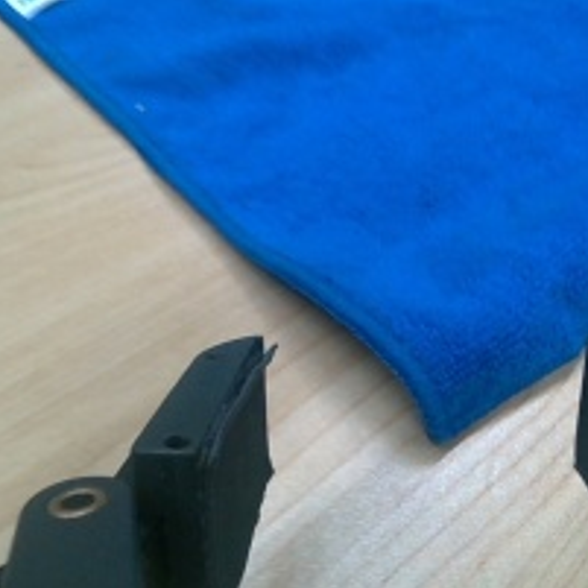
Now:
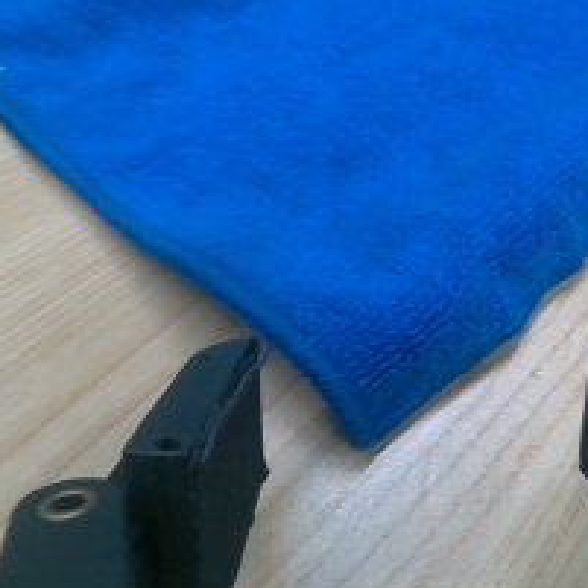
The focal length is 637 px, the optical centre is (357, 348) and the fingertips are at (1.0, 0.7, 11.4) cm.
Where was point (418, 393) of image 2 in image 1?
[489, 400]
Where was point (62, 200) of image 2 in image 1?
[189, 219]
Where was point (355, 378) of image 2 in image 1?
[440, 381]
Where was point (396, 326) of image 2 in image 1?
[477, 340]
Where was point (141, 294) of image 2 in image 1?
[254, 301]
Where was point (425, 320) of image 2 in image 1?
[501, 338]
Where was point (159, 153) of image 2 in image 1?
[271, 186]
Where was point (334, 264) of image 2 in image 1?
[424, 287]
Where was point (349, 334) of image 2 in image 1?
[438, 344]
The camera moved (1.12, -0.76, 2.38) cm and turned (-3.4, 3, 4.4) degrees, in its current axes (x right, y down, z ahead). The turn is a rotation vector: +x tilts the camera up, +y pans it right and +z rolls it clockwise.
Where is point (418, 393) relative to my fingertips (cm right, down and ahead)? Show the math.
In image 1: (489, 400)
Lens distortion: small
Corrected for the turn = (489, 400) rotated by (3.4, -3, -4.4) degrees = (456, 353)
Parallax in y = 353 - 393 = -40 px
Pixels from centre = 353 - 348 = 5 px
Depth = (focal length * move down - pixels from centre * move ahead) / parallax = (637 * (-0.76) - 5 * 2.38) / (-40) = (-484.12 - 11.9) / (-40) = -496.02 / (-40) = 12.4 cm
Right of the camera = (x - centre x) * depth / focal length = (418 - 357) * 12.4 / 637 = 1.2 cm
Down from the camera = (y - centre y) * depth / focal length = (393 - 348) * 12.4 / 637 = 0.9 cm
From the fingertips = (right, down, depth) - fingertips = (1.2, 0.9, 12.4) - (1.0, 0.7, 11.4) = (0.2, 0.2, 1.0) cm
Between the fingers? maybe
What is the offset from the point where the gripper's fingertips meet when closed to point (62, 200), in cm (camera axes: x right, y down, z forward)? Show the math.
In image 1: (189, 219)
Lens distortion: small
Corrected for the turn = (189, 219) rotated by (3.4, -3, -4.4) degrees = (139, 192)
Parallax in x = 139 - 62 = 77 px
Pixels from centre = 139 - 357 = -218 px
Depth = (focal length * move right - pixels from centre * move ahead) / parallax = (637 * 1.12 - (-218) * 2.38) / 77 = (713.44 - (-518.84)) / 77 = 1232.28 / 77 = 16.0 cm
Right of the camera = (x - centre x) * depth / focal length = (62 - 357) * 16.0 / 637 = -7.4 cm
Down from the camera = (y - centre y) * depth / focal length = (200 - 348) * 16.0 / 637 = -3.7 cm
From the fingertips = (right, down, depth) - fingertips = (-7.4, -3.7, 16.0) - (1.0, 0.7, 11.4) = (-8.4, -4.4, 4.6) cm
Between the fingers? no
